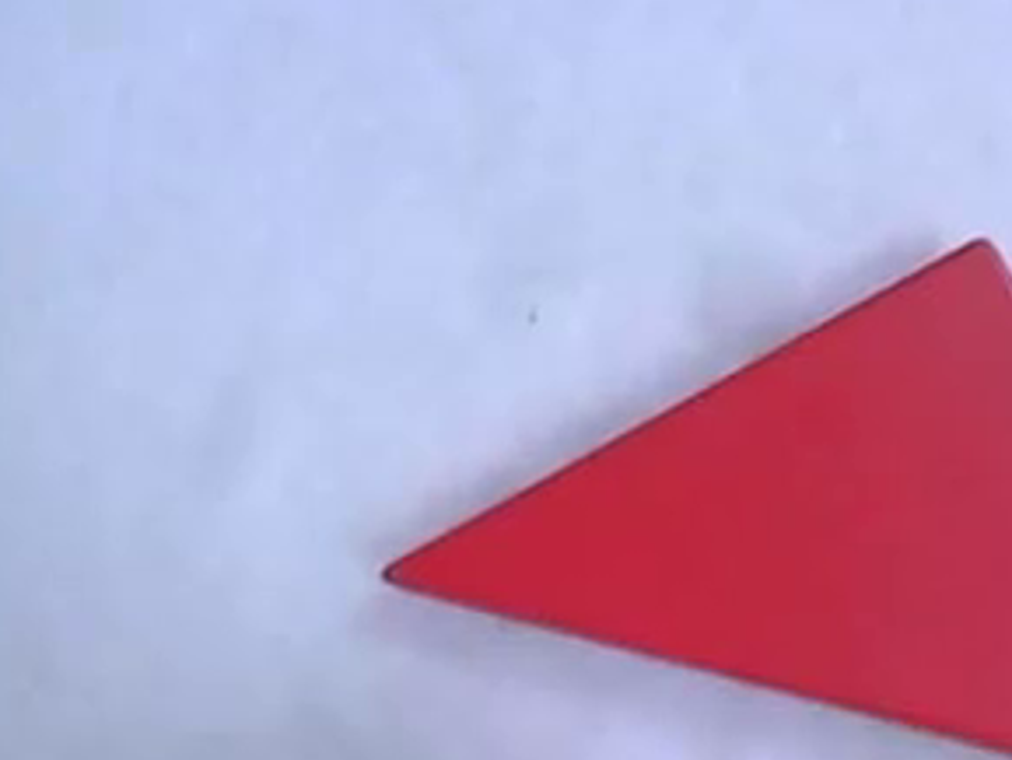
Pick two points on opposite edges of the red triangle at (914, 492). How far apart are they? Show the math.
Real size ≈ 4.8 cm
Endpoints: (855, 708), (983, 242)
Size in pixels = √((983 - 855)² + (708 - 242)²) = 483 px
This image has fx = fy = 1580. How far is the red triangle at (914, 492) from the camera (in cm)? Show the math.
Distance = focal length · real size / size in pixels = 1580 · 4.8 / 483 = 15.7 cm
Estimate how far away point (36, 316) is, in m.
0.16
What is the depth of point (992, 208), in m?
0.17
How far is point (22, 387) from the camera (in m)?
0.16
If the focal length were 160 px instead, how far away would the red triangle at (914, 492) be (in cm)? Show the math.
Distance = focal length · real size / size in pixels = 160 · 4.8 / 483 = 1.6 cm
